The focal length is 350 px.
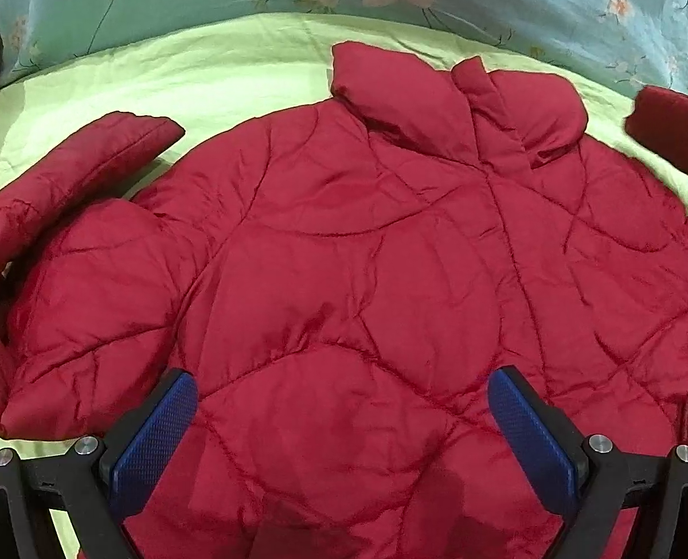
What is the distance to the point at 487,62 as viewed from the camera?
356 millimetres

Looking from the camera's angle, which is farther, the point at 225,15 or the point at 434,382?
the point at 225,15

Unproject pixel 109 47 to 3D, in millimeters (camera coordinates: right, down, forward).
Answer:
(-337, -324, 345)

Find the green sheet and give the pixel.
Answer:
(223,65)

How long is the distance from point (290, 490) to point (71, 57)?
2.030 ft

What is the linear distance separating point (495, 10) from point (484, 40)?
0.151 feet

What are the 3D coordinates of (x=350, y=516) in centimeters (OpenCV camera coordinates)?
(0.4, 13.1, 16.5)

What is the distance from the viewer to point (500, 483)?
0.558ft

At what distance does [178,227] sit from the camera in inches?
8.56

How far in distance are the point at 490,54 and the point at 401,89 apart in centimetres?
16.0

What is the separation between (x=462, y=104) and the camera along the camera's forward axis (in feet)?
1.052

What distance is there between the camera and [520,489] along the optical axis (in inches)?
6.49

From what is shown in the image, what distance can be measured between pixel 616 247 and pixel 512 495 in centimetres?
27.0

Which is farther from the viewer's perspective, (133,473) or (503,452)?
(503,452)

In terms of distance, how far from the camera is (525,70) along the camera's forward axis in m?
0.356

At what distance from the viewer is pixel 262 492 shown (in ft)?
0.562

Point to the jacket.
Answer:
(372, 277)

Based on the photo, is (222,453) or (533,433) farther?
(222,453)

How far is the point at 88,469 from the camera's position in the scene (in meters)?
0.057
